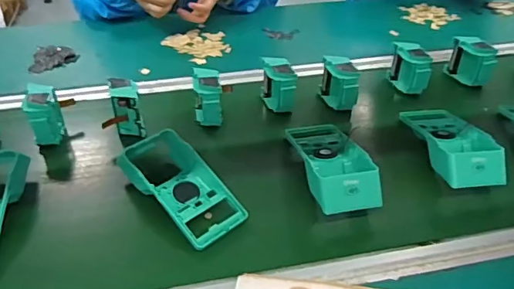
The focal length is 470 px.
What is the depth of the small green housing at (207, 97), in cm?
73.3
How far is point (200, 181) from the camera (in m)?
0.581
